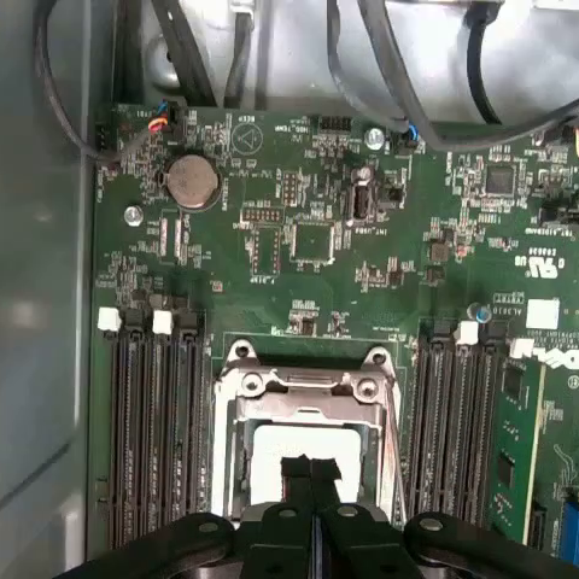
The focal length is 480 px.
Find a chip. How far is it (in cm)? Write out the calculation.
Pixel: (498, 183)
Opposite edges: (499, 165), (499, 196)
Size in pixels = 196 − 165 = 31 px
True size ≈ 1.2 cm
Depth = focal length × true size ÷ size in pixels = 480 × 1.2 ÷ 31 = 18.6 cm
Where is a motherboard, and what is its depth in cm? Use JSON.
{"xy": [322, 286], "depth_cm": 19.9}
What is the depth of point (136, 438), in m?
0.200
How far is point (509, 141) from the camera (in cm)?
18.6
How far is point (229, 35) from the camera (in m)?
0.207
